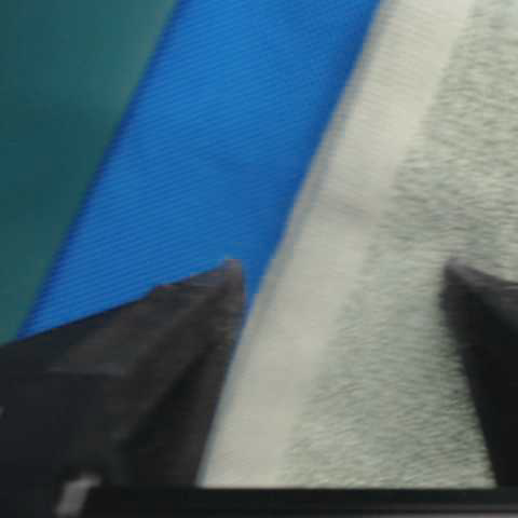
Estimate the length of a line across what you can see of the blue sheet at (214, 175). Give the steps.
Actual size ≈ 4.1 cm
Edge pixels: (120, 130), (288, 211)
Size in pixels = √((288 - 120)² + (211 - 130)²) = 187 px
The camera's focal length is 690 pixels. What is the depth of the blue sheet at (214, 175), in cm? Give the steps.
Depth = focal length × actual size / size in pixels = 690 × 4.1 / 187 = 15.1 cm
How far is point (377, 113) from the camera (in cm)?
13.4
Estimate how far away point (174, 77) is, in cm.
14.5
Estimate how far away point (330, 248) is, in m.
0.137
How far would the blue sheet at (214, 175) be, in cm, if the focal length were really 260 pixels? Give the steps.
Depth = focal length × actual size / size in pixels = 260 × 4.1 / 187 = 5.7 cm
